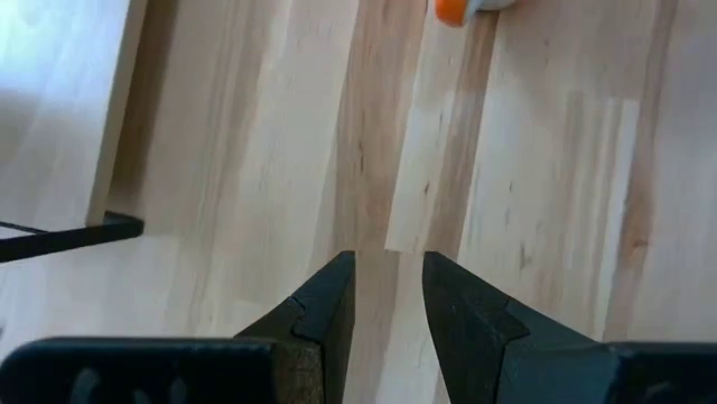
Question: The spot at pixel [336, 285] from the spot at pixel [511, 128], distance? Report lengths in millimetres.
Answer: Looks like 178mm.

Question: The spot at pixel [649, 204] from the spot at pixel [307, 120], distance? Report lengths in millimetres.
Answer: Looks like 207mm.

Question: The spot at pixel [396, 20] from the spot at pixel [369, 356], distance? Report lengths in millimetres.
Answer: Looks like 208mm.

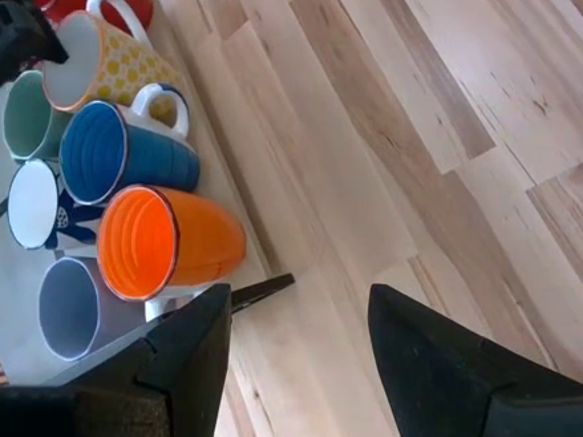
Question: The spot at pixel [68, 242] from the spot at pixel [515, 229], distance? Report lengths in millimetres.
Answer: Looks like 367mm.

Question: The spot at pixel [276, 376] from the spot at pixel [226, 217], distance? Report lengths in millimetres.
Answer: Looks like 164mm.

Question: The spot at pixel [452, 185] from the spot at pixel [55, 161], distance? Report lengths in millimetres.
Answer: Looks like 343mm.

